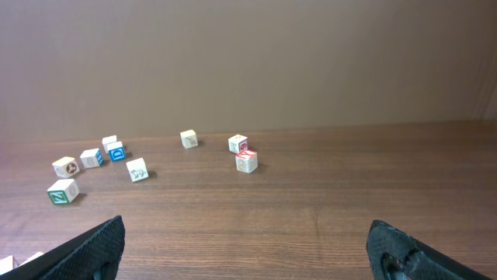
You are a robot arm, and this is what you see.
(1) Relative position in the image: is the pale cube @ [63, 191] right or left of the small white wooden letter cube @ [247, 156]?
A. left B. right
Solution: A
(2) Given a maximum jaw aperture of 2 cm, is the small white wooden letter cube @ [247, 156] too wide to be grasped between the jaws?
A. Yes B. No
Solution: A
